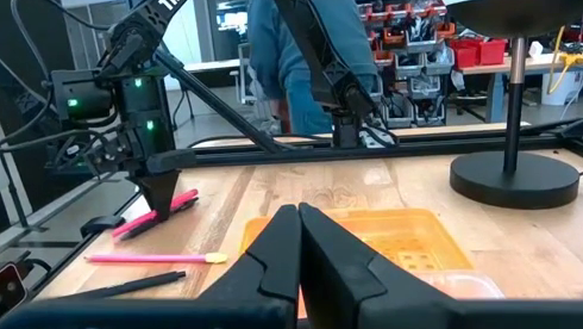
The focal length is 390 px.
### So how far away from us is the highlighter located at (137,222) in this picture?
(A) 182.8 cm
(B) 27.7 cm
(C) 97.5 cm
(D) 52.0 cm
D

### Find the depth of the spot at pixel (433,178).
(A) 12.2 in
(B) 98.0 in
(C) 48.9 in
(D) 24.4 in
D

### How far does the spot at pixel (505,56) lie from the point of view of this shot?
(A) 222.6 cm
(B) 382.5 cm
A

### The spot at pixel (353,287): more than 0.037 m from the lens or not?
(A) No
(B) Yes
B

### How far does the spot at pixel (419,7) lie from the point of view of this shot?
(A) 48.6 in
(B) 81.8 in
B

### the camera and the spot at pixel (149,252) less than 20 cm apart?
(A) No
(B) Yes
A

